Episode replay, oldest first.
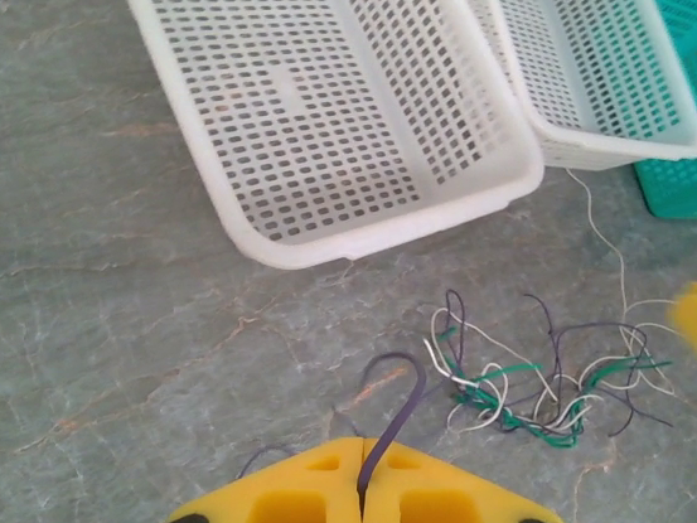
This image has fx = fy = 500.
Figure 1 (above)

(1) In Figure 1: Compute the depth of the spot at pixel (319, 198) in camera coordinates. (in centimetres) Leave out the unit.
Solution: 41.0
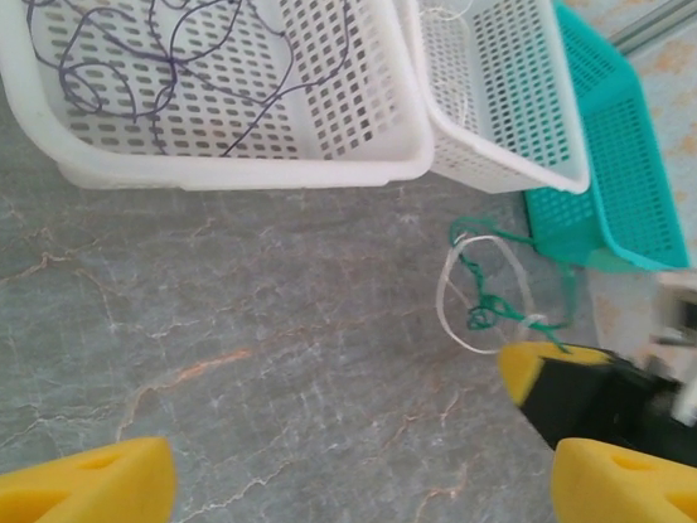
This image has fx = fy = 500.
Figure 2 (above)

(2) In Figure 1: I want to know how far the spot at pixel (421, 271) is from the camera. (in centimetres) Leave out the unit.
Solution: 43.5
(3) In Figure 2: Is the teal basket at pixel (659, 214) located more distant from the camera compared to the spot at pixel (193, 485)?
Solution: yes
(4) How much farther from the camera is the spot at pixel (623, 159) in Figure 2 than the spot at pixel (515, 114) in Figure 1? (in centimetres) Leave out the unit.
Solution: 36.3
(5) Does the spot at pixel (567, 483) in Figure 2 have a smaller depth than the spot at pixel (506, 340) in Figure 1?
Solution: yes
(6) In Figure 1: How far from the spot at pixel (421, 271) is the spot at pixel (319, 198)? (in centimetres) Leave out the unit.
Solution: 11.0
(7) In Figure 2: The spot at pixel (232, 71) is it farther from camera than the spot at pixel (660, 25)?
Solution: no
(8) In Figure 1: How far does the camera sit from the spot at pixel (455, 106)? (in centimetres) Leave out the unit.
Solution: 42.7
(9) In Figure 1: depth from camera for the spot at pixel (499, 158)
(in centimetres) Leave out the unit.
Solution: 40.5
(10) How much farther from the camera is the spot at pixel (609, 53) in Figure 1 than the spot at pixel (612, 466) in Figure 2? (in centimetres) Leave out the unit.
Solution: 51.6
